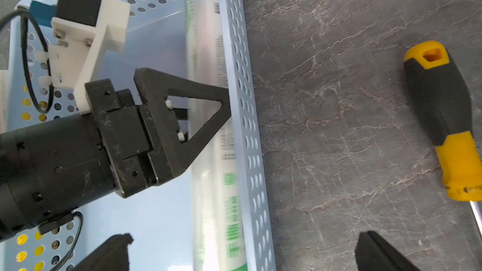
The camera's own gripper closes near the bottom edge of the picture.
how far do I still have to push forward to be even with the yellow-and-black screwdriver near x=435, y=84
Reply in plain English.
The fingertips would draw level with the yellow-and-black screwdriver near x=435, y=84 after a forward move of 9.5 cm.

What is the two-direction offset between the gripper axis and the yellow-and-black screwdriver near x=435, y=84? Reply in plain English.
In gripper coordinates, pointing the fingers straight at the yellow-and-black screwdriver near x=435, y=84 calls for a shift of 13.5 cm right and 3.5 cm up.

